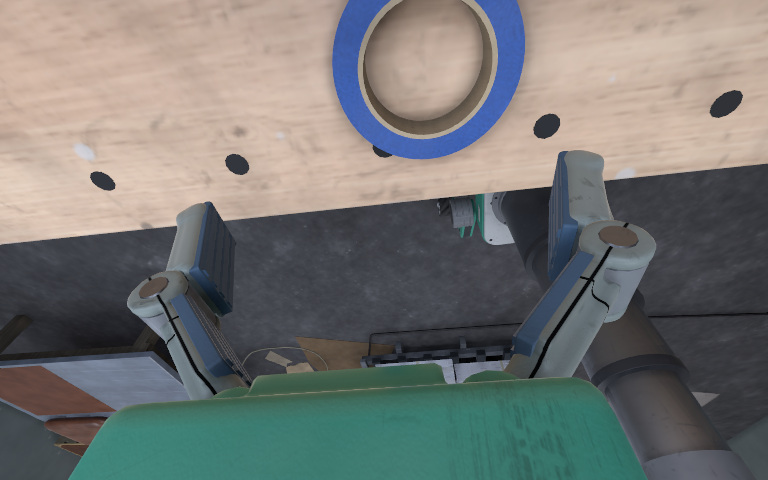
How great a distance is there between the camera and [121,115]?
23.7 cm

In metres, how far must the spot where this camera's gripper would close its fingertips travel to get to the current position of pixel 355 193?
0.16

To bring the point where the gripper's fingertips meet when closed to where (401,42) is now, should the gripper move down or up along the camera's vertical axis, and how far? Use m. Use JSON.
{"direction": "up", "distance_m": 0.110}

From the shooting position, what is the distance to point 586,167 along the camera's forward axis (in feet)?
0.33

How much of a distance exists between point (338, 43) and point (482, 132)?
0.10m

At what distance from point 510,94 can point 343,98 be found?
103 millimetres

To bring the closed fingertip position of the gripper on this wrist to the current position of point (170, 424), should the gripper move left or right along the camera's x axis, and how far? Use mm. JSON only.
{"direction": "left", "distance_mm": 28}

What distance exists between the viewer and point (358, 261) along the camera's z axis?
1.57 metres

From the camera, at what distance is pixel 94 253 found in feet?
5.12

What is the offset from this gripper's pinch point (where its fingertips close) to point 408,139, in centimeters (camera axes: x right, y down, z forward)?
(1.9, -5.4, 9.4)

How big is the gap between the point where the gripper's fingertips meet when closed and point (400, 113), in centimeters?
13.2

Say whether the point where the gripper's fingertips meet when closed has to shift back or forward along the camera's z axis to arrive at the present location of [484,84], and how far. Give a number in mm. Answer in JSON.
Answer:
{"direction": "forward", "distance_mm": 76}

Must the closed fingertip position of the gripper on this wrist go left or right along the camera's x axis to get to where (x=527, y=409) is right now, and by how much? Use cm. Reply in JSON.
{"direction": "right", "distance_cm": 1.9}

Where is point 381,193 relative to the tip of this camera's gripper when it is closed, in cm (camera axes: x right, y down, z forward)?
(0.0, -2.5, 15.2)

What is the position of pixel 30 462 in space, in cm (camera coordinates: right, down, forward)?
(-312.4, 196.7, 286.4)

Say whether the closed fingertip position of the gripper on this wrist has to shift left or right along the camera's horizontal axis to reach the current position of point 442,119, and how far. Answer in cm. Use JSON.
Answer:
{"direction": "right", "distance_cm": 4.3}

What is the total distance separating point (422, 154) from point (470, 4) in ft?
0.29

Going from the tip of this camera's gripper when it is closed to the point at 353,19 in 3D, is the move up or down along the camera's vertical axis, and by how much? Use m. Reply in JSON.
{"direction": "up", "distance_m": 0.105}

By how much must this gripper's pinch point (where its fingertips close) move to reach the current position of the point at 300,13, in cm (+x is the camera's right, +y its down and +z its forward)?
(-4.8, -12.2, 6.9)

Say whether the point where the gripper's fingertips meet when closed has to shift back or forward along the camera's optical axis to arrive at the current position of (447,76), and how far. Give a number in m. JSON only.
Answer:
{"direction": "forward", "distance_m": 0.091}
